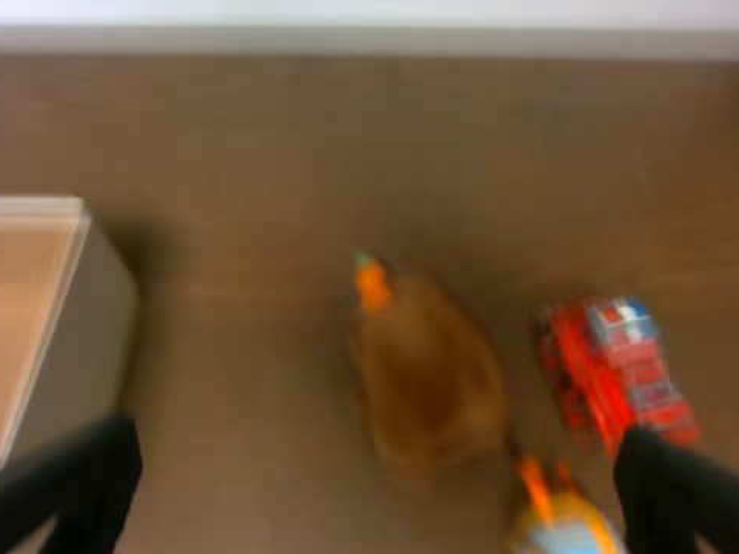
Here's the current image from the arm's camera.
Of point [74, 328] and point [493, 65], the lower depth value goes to point [74, 328].
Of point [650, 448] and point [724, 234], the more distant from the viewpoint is point [724, 234].
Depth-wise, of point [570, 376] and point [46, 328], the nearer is point [46, 328].
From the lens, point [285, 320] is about 36.9cm away.
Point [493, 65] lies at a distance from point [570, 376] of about 35.3cm.
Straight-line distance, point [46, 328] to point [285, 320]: 15.4cm.
